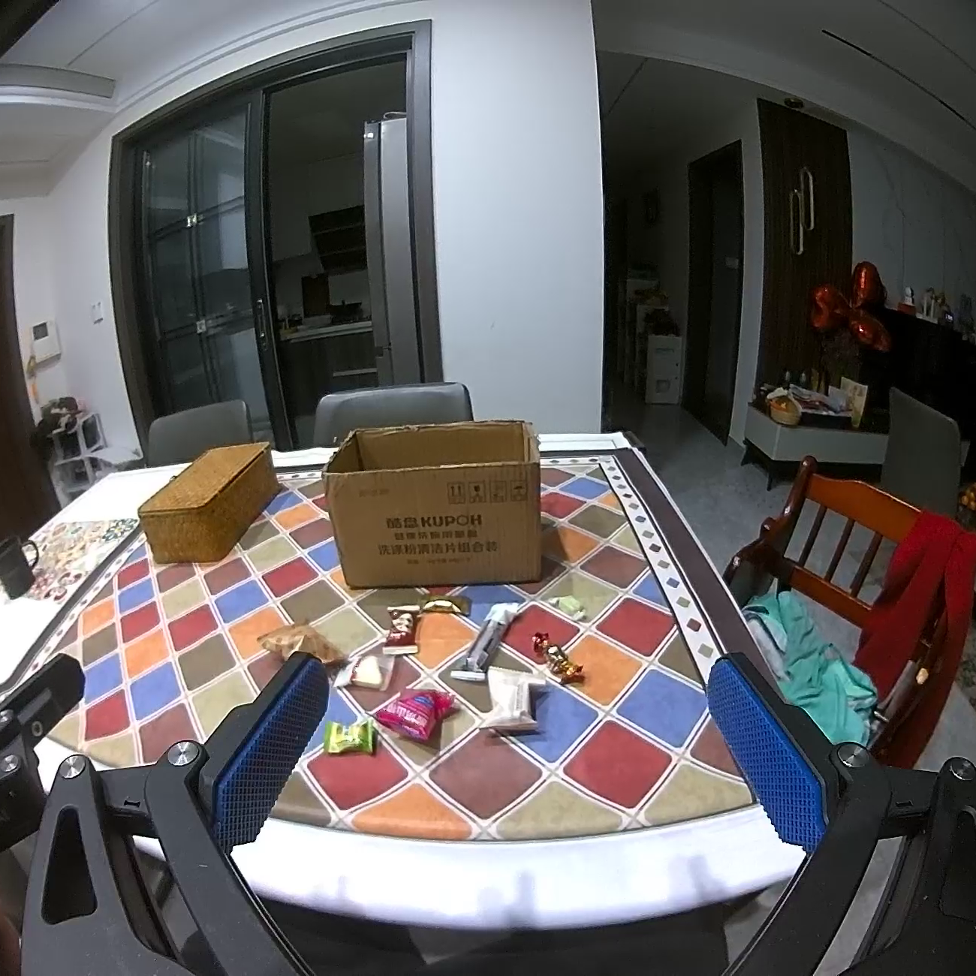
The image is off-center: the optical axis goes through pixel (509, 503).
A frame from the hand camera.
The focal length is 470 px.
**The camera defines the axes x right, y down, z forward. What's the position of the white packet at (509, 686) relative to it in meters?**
(-0.007, 0.141, 0.368)

